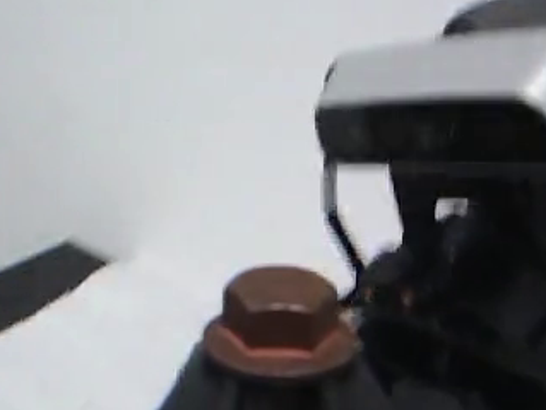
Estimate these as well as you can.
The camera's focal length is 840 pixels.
Operator: Which is closest to the camera between the surface at (x=252, y=238) and the surface at (x=245, y=386)?
Robot: surface at (x=245, y=386)
Operator: what is distance of the surface at (x=177, y=337) to the camera
[cm] Roughly is fine. Leave out the unit.
Robot: 81
Operator: How much is the distance from the surface at (x=243, y=164) to the surface at (x=252, y=238) (cm)? Roughly is fine. Leave out the unit.
Robot: 7
Operator: camera to the surface at (x=242, y=240) distance pls
[cm] Roughly is fine. Leave out the unit.
Robot: 79
